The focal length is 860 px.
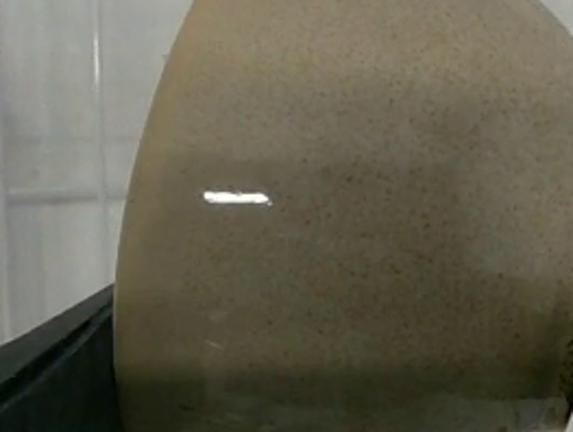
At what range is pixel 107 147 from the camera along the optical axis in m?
0.293

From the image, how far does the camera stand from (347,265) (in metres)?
0.117

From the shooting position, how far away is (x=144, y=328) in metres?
0.119

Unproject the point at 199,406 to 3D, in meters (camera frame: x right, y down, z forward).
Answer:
(-0.012, 0.026, 0.121)

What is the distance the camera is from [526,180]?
0.120m

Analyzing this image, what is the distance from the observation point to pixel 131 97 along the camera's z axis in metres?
0.293

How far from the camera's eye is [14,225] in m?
0.288

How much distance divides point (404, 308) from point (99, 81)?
0.636 feet

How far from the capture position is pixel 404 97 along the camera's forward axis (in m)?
0.117

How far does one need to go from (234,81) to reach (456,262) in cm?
4.0

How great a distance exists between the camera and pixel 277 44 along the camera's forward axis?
0.119 m

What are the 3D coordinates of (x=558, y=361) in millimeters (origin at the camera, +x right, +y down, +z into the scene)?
(40, 22, 124)

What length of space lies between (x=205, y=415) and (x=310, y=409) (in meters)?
0.014

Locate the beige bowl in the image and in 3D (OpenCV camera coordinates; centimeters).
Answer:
(358,262), at (1.0, 0.6, 11.8)

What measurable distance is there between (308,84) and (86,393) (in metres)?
0.050
